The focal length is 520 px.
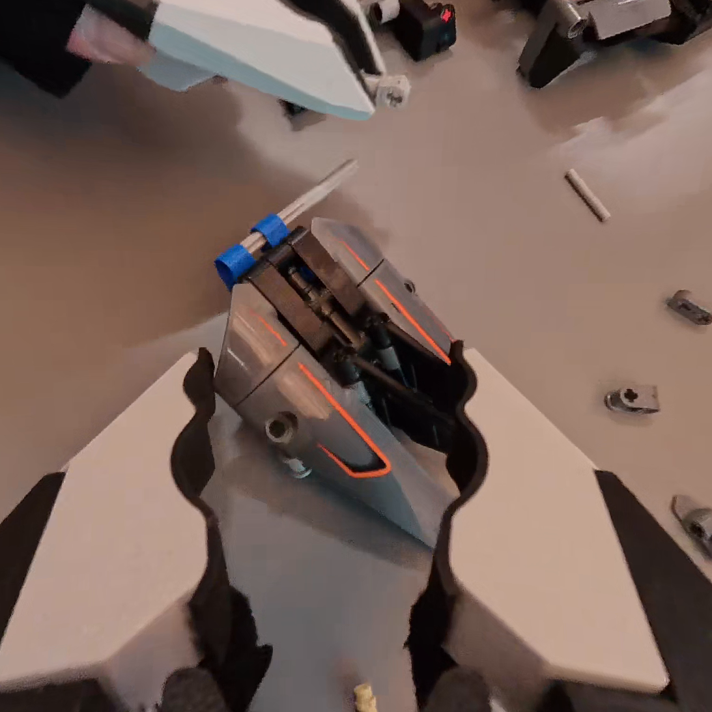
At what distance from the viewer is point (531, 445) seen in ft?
0.317

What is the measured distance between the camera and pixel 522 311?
19.0 cm

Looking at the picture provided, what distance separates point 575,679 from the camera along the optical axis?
0.059m

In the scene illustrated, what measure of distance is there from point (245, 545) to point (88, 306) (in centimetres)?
9.5

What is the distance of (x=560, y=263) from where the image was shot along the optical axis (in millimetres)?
199

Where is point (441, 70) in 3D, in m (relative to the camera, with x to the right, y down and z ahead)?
(0.034, -0.113, 0.224)

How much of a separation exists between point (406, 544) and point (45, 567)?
11.1 cm

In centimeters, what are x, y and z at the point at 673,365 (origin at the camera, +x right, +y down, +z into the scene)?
(11.0, 0.5, 18.9)

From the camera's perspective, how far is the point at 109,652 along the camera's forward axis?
0.190ft

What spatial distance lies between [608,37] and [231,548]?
216 millimetres

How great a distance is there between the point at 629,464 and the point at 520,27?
0.605 ft

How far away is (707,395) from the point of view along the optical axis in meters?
0.186

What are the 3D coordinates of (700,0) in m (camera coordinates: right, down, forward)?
(0.126, -0.129, 0.213)

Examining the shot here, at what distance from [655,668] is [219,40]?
15.1cm

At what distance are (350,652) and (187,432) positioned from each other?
92 mm

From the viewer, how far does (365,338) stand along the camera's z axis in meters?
0.148

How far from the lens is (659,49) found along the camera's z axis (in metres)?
0.240

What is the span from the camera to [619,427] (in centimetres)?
17.9
